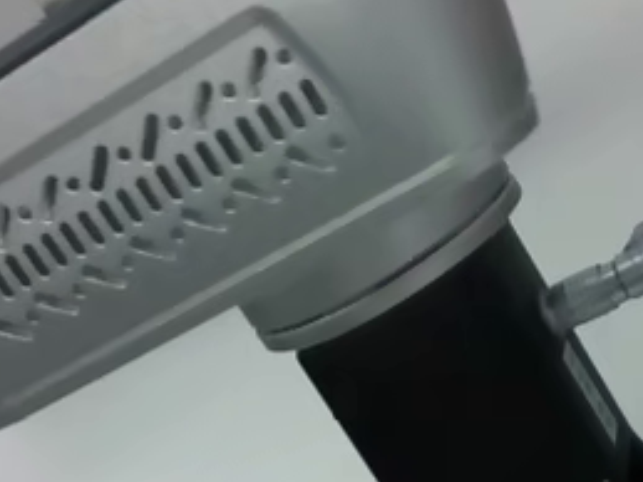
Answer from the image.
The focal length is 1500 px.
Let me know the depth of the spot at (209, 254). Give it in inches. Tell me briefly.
The estimated depth of the spot at (209, 254) from the camera is 8.6 inches.
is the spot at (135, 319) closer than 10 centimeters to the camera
Nope.
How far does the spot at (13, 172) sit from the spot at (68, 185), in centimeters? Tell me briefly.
The real-world distance between the spot at (68, 185) and the spot at (13, 172) is approximately 0.8 centimeters.
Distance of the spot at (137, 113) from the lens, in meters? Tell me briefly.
From where the picture was taken, the spot at (137, 113) is about 0.207 meters away.
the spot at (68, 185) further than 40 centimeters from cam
Nope.
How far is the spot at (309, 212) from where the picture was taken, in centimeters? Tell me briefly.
The spot at (309, 212) appears at a camera distance of 21.4 centimeters.
